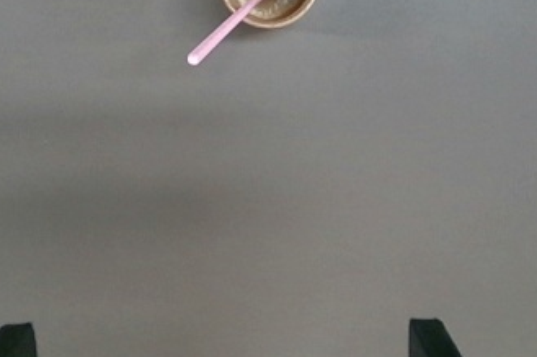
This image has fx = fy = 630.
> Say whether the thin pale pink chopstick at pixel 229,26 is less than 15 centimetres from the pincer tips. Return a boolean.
false
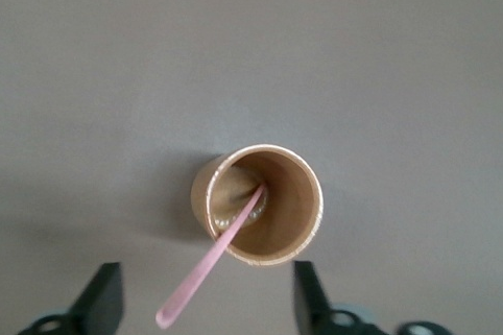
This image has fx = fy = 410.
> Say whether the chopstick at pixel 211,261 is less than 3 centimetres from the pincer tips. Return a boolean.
false
